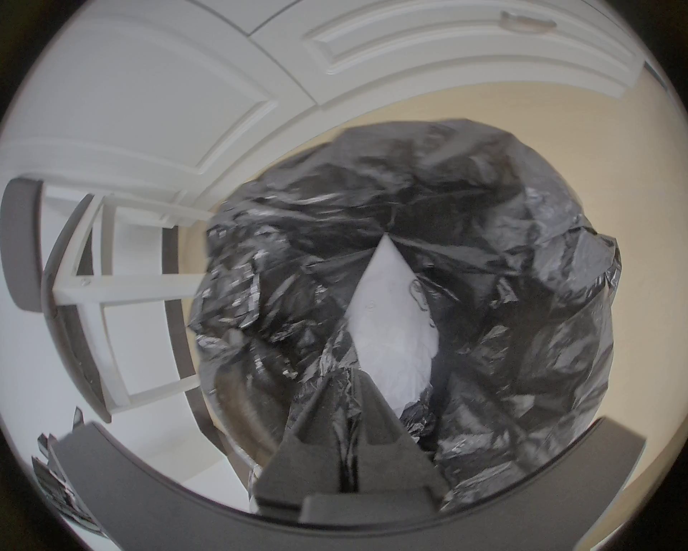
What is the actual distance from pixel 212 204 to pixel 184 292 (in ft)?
1.596

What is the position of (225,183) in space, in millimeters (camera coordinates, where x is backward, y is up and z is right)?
(-466, 280, -359)

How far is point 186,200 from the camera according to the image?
0.472 m

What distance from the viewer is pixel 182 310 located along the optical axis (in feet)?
2.457

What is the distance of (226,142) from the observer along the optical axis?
0.309 metres

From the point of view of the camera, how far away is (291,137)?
1.174ft

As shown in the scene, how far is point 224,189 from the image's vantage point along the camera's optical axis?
49.7 centimetres

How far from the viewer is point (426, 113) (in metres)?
0.261

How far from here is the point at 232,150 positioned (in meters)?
0.339

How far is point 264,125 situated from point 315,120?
0.107 meters

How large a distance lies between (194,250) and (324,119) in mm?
737

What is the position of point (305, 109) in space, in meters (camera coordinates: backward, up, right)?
(-0.275, 0.317, -0.073)

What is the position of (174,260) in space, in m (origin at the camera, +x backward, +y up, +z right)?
(-0.759, 0.080, -0.888)

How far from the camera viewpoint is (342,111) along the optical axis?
0.299 metres

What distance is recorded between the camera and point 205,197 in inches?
19.73
